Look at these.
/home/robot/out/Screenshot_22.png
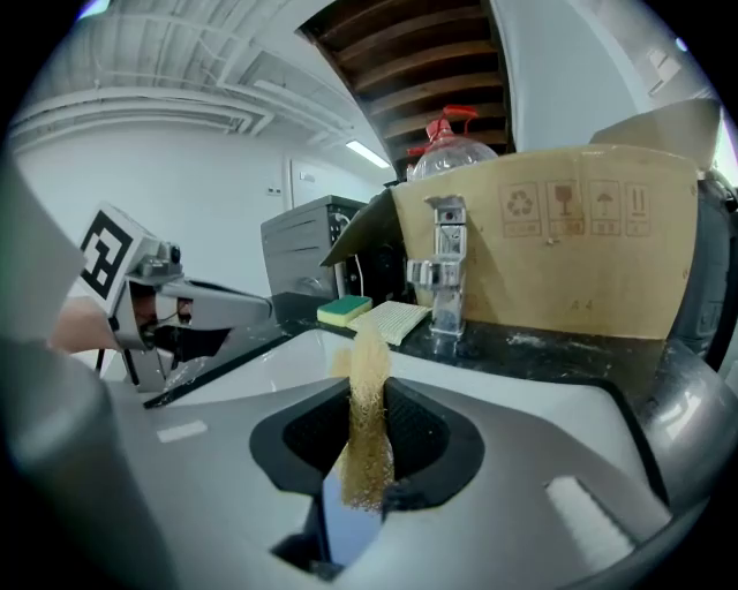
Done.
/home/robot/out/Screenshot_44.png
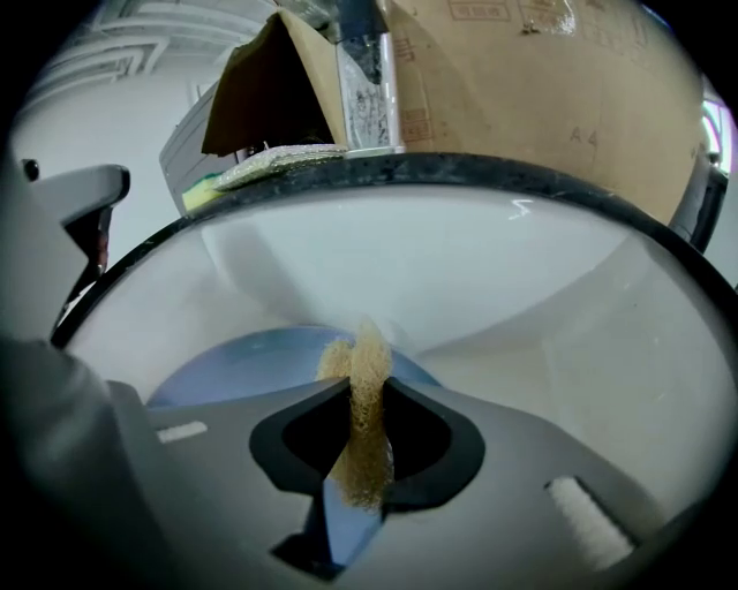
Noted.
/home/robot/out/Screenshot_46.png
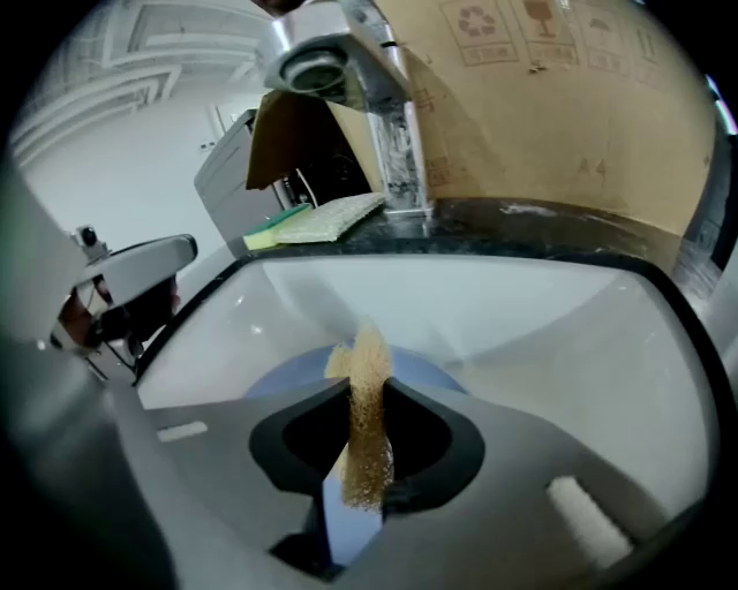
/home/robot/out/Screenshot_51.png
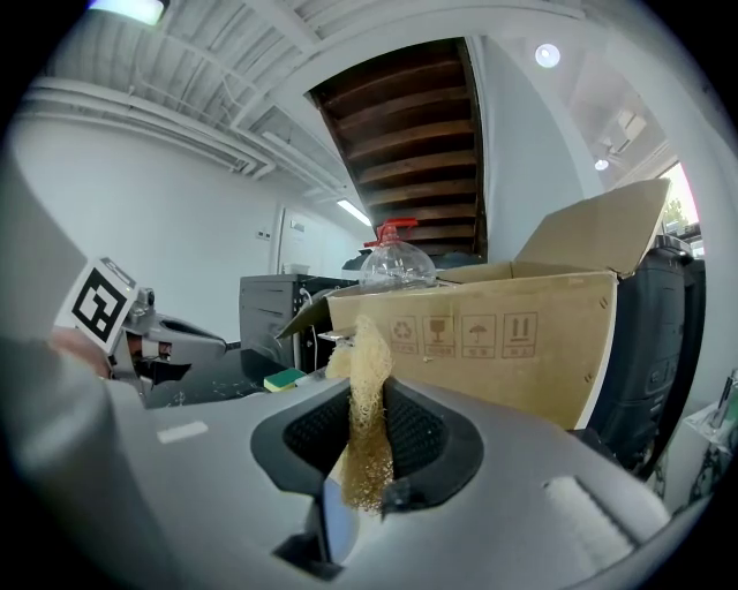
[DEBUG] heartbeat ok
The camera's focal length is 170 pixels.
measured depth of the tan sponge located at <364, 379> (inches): 3.7
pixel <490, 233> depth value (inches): 66.4
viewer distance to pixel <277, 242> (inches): 91.8
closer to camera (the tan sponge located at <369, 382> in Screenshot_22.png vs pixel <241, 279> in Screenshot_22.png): tan sponge located at <369, 382> in Screenshot_22.png
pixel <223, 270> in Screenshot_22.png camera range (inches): 59.7
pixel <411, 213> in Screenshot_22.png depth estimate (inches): 10.2
